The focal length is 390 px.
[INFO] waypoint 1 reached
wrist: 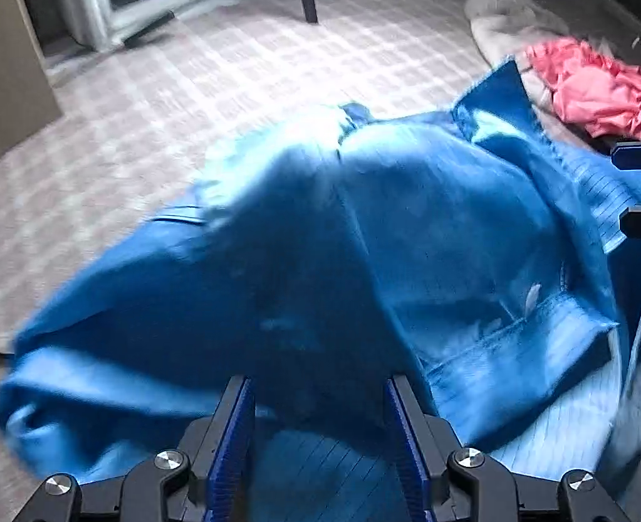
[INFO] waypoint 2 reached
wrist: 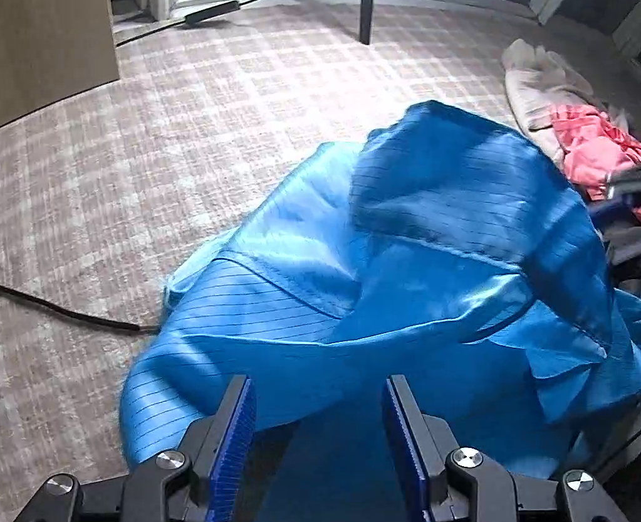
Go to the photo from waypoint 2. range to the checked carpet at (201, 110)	32.5 centimeters.
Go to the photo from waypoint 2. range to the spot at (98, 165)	27.8 centimeters.
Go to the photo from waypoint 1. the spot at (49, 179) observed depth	26.8 centimeters.
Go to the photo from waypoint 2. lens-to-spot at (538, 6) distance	69.5 centimeters.
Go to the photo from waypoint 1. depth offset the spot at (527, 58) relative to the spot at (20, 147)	9.0 centimeters.
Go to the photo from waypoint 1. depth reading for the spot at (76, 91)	32.5 centimeters.
